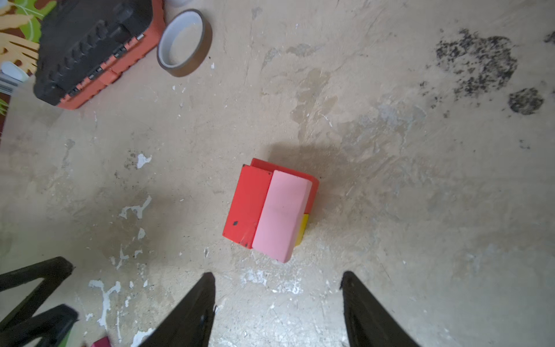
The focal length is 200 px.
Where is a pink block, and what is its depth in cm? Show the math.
Position in the image: (274, 240)
Endpoints: (262, 211), (300, 222)
Apparent size = √((300 - 262)² + (222 - 211)²) = 40 px
True size ≈ 3.1 cm
Distance from the camera = focal length · true size / apparent size = 200 · 3.1 / 40 = 15.5 cm
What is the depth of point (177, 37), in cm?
30.8
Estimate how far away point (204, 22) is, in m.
0.27
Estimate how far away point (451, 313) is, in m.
0.14
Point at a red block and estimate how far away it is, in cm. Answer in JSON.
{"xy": [253, 184], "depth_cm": 16.2}
